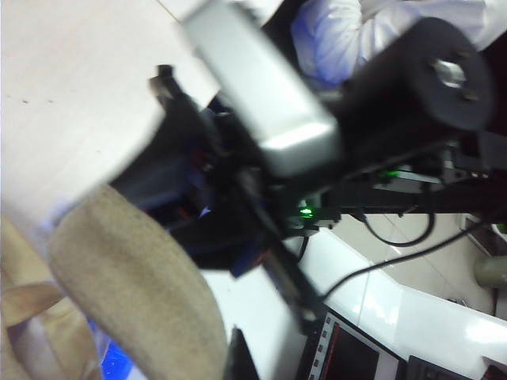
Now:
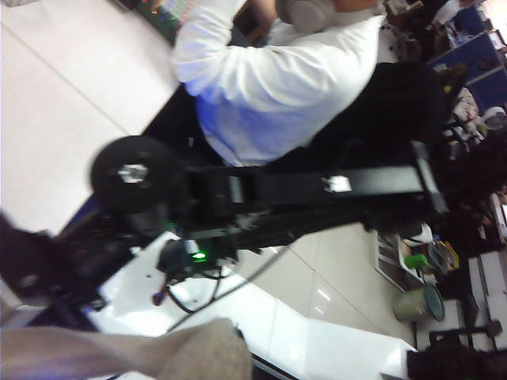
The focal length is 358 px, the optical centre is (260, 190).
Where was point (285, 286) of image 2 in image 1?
[361, 239]
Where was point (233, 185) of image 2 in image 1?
moved
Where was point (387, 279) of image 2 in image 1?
[473, 242]
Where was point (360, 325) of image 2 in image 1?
[437, 286]
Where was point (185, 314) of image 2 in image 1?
hidden
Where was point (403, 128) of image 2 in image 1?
out of view
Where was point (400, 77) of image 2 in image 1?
out of view
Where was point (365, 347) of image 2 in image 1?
[467, 326]
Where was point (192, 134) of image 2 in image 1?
hidden
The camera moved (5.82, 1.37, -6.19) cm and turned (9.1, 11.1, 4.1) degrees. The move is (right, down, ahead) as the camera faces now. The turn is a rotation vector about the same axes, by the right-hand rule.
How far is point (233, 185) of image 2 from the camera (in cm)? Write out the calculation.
Match in image 1: it moved, so can't triangulate
Depth ≈ 34.7 cm
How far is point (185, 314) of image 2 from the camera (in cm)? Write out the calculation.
Match in image 1: hidden, so can't triangulate
Depth ≈ 59.7 cm
